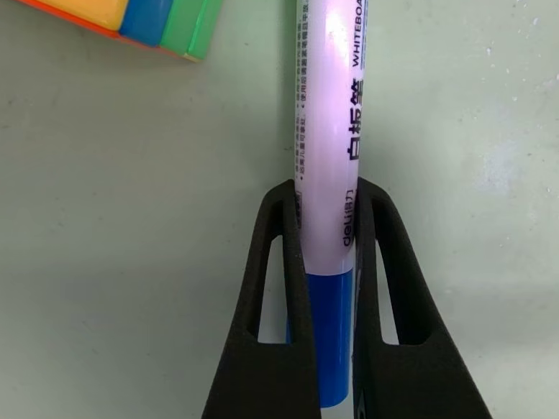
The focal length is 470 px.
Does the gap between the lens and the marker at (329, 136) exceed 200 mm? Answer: No.
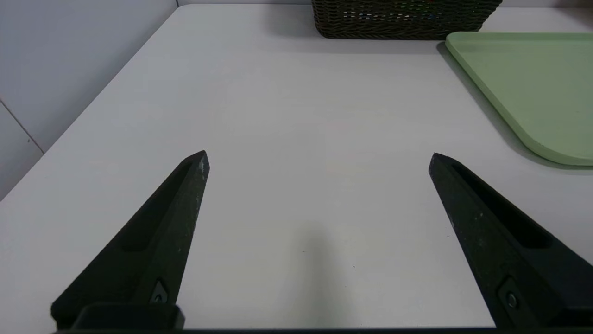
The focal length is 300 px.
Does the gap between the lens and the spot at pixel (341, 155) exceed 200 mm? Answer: Yes.
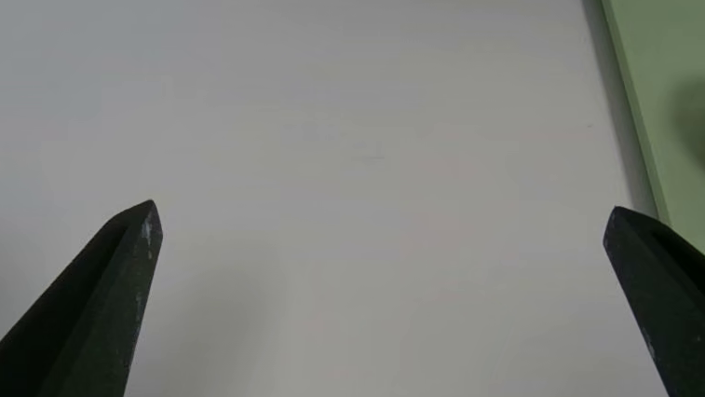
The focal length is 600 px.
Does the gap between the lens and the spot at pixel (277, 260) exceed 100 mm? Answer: Yes.
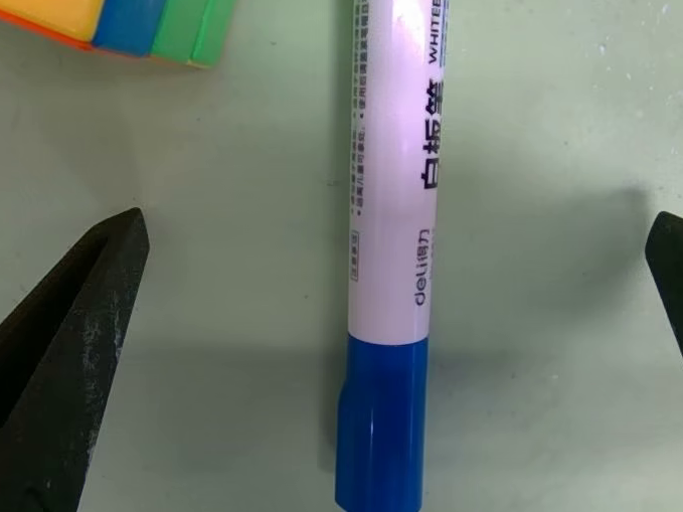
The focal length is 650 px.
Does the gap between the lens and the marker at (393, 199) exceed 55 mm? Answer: Yes.
